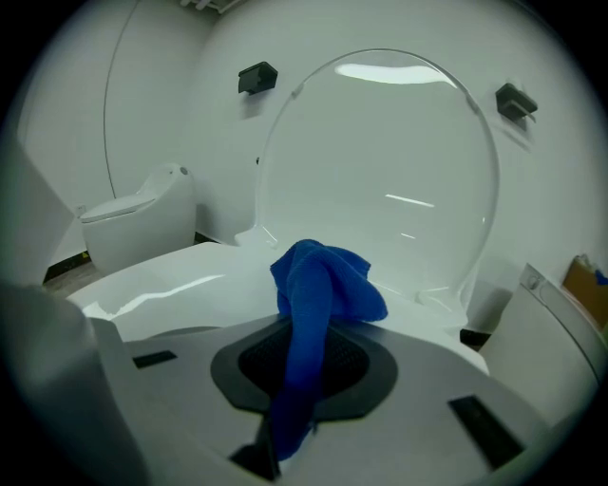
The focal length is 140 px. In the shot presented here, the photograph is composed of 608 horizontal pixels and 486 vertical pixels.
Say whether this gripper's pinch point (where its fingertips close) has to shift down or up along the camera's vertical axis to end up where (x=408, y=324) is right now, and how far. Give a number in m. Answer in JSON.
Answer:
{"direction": "down", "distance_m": 0.020}

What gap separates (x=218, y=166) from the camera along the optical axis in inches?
28.84

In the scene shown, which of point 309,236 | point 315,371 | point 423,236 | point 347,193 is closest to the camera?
point 315,371

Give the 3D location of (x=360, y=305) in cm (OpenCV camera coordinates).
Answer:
(3.6, 4.2, 9.1)

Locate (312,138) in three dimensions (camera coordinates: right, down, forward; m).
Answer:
(0.007, -0.163, 0.192)

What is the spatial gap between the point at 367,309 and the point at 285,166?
0.738 feet

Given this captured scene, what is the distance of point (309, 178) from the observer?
0.662 ft

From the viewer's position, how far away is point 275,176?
0.727ft

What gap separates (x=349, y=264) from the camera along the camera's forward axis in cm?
9.5

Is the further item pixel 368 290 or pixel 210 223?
pixel 210 223

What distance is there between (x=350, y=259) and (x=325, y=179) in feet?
0.446

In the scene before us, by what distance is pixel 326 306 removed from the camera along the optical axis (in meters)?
0.086

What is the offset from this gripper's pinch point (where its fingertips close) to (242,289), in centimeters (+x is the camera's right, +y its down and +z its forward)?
(-6.1, -0.4, 3.3)

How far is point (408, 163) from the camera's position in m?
0.144

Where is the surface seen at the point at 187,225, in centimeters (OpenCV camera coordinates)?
(-67.0, -10.2, 65.8)

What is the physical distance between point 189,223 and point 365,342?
0.938 m

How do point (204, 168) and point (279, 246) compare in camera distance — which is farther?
point (204, 168)

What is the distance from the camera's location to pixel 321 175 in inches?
7.63

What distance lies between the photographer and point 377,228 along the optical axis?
6.72 inches

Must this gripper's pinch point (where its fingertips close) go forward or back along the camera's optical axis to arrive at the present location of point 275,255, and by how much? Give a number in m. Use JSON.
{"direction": "forward", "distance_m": 0.081}

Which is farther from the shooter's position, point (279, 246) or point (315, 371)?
point (279, 246)

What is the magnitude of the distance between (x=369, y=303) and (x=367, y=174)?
15.8 cm

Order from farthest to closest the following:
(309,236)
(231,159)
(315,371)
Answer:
(231,159), (309,236), (315,371)

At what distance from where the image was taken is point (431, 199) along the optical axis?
0.137m

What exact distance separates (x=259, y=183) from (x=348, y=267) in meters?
0.211

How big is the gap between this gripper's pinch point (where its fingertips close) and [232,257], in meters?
0.109
